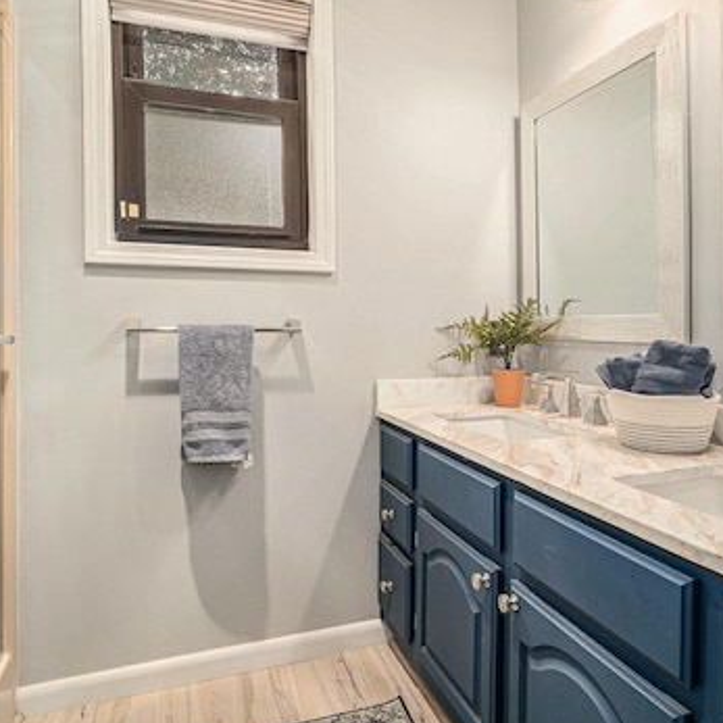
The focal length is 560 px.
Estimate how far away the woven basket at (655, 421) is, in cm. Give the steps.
Edges: (606, 407), (717, 415)
True size ≈ 24.2 cm
Size in the image = √((717 − 606)² + (415 − 407)²) = 111 px
Distance = focal length × true size / size in the image = 560 × 24.2 / 111 = 122.1 cm
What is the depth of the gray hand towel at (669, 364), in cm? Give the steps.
Edges: (636, 370), (716, 370)
True size ≈ 17.2 cm
Size in the image = 716 − 636 = 80 px
Distance = focal length × true size / size in the image = 560 × 17.2 / 80 = 120.4 cm
